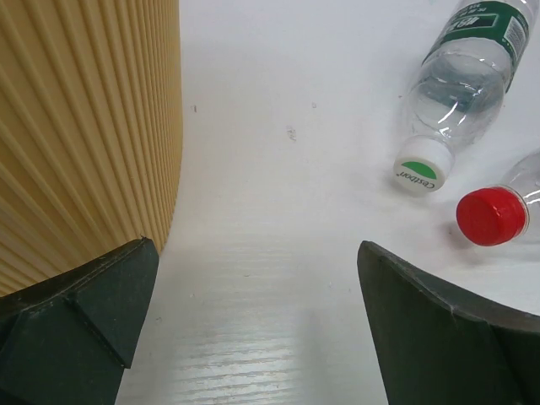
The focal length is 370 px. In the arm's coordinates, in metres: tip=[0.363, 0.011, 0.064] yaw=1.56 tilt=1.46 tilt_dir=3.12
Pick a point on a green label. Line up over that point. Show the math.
Green label: at (489, 20)
Where the gripper would land: (249, 297)
Error right in the image ≈ 0.163 m
Error up in the image ≈ 0.189 m
Image right, in the arm's axes = (cos(yaw), sin(yaw)) = (cos(1.56), sin(1.56)) = (0.011, 1.000)
Image up, in the arm's axes = (-sin(yaw), cos(yaw)) = (-1.000, 0.011)
Move = error right * image right + error up * image up = 0.163 * (0.011, 1.000) + 0.189 * (-1.000, 0.011) = (-0.187, 0.165) m
Goal = tip + move = (0.363, 0.011) + (-0.187, 0.165) = (0.176, 0.176) m
Distance to move = sqrt((-0.187)^2 + 0.165^2) = 0.249 m
Lined up before moving (within 0.02 m)? 0.249 >= 0.02, so no
